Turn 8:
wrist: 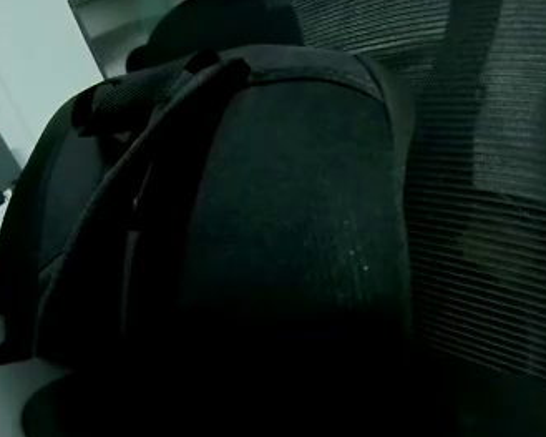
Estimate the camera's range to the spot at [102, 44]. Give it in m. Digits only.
0.565

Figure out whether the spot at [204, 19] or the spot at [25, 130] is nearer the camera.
spot at [204, 19]

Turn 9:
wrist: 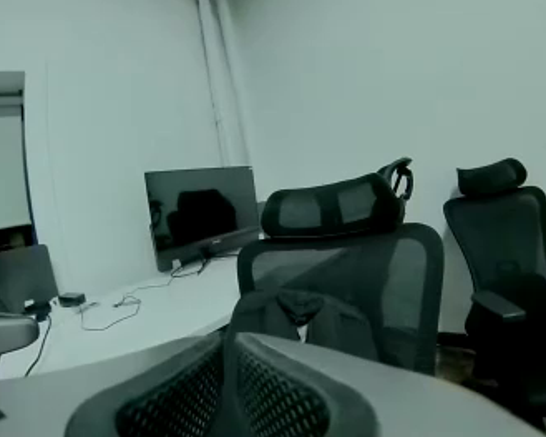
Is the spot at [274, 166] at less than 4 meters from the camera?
yes

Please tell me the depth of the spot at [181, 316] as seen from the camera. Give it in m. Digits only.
0.674

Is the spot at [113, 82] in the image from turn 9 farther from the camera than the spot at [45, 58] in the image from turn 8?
yes

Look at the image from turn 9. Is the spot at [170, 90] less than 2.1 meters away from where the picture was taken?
yes

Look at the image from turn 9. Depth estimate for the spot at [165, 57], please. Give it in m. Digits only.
1.384

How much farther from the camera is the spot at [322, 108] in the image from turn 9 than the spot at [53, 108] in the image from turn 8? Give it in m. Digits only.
0.934

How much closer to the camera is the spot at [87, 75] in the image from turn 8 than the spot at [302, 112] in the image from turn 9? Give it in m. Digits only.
0.968

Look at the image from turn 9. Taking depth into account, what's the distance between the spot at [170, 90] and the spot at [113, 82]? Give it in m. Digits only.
0.375

